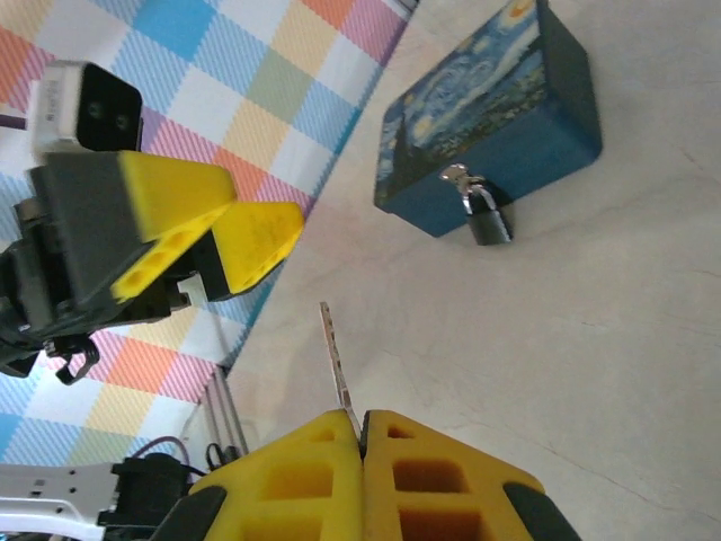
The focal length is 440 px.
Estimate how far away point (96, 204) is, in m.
0.163
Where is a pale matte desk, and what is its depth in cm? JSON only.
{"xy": [563, 339], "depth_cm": 28.3}
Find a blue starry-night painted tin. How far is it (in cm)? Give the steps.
Location: (484, 107)
Edge pixels: (392, 213), (586, 52)
Apparent size = sqrt((586 - 392)**2 + (213 - 52)**2) = 252 px
Actual size ~ 20.0 cm
Depth = focal length * actual size / apparent size = 440 * 20.0 / 252 = 34.9 cm
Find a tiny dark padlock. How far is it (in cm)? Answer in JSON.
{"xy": [490, 221], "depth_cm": 34.7}
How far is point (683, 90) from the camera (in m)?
0.282
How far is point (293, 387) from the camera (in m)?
0.545
